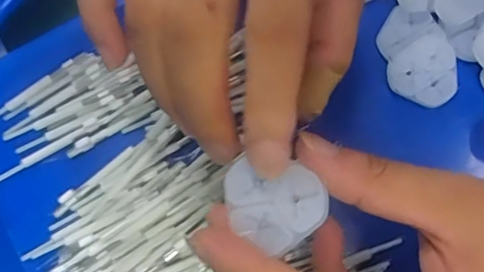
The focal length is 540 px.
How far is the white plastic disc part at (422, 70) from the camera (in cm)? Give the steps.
Endpoints: (433, 32), (432, 108)
Real size ≈ 4.1 cm
Apparent size = √((433 − 432)² + (108 − 32)²) = 76 px
Depth = focal length × real size ÷ apparent size = 540 × 4.1 ÷ 76 = 29.1 cm
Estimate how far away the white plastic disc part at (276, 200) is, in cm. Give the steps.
Endpoints: (224, 201), (329, 201)
Real size ≈ 3.8 cm
Apparent size = 329 − 224 = 105 px
Depth = focal length × real size ÷ apparent size = 540 × 3.8 ÷ 105 = 19.5 cm
